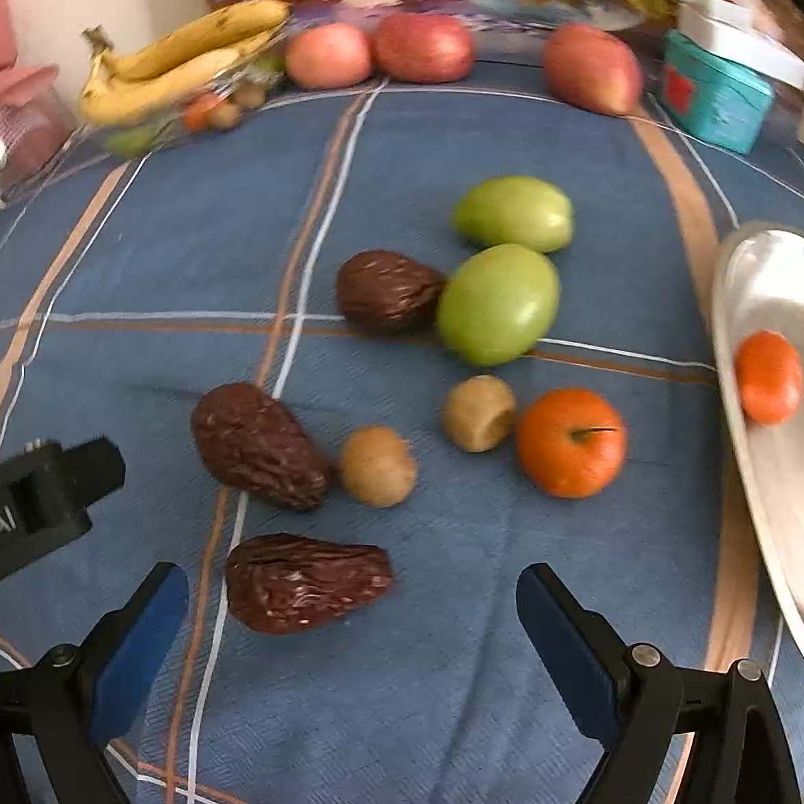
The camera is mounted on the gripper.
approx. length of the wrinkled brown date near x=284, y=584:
5.2 cm
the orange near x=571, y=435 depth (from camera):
11.5 cm
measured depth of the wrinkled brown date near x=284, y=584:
12.0 cm
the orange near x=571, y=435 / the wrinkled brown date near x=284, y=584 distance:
9.7 cm
